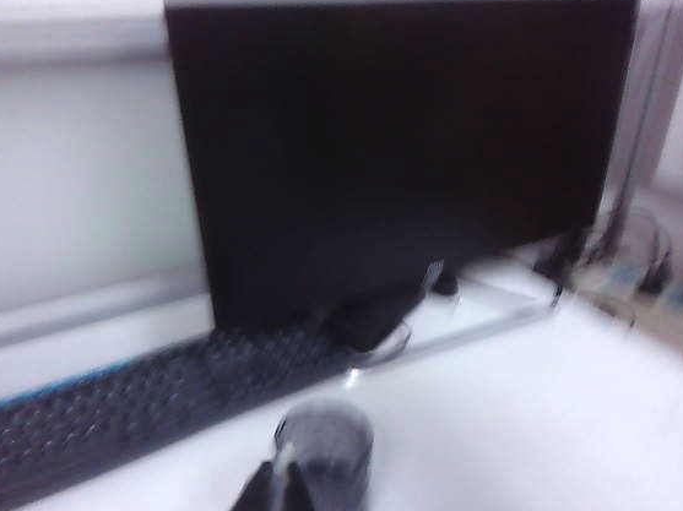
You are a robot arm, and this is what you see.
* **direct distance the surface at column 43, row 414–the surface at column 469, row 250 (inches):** 20
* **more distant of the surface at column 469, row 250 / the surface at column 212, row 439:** surface at column 469, row 250
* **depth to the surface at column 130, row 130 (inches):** 22
